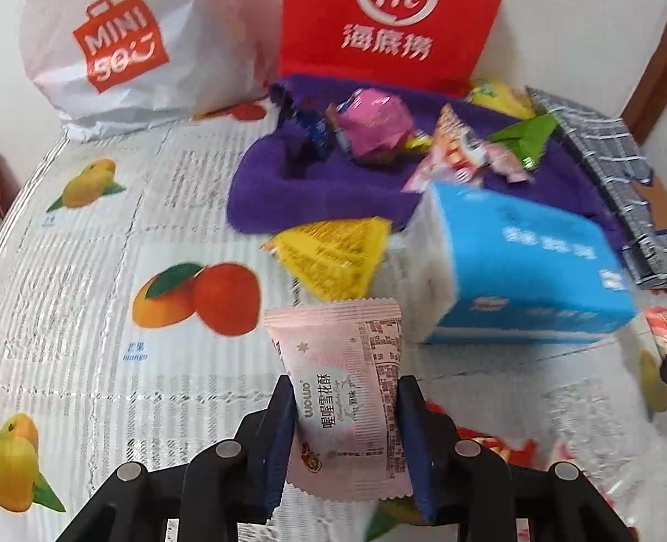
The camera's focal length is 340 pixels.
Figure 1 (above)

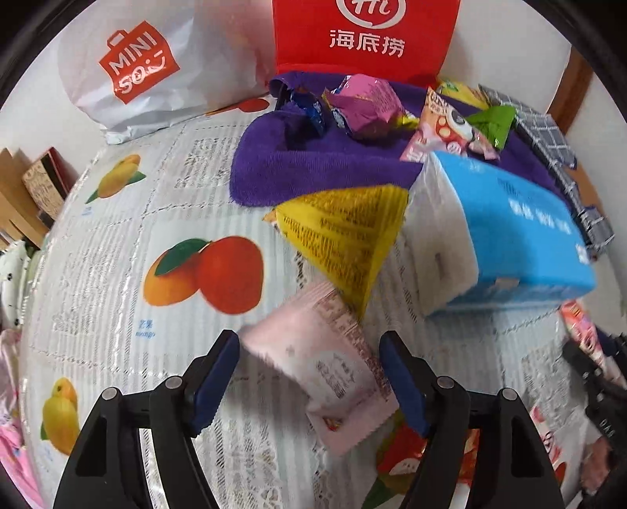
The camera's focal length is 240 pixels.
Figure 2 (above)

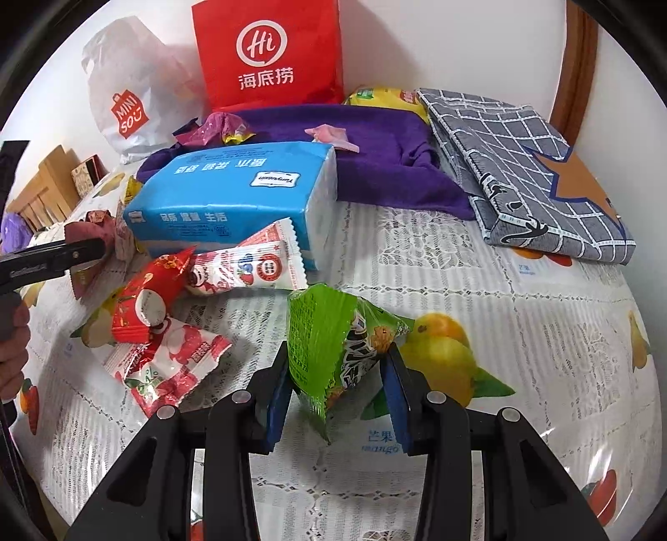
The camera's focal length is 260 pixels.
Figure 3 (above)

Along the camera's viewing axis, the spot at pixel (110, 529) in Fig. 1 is 4.4 cm out.
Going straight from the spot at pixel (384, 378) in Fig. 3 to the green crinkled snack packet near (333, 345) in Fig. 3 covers 3.5 cm.
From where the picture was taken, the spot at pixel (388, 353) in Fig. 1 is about 11.6 cm away.
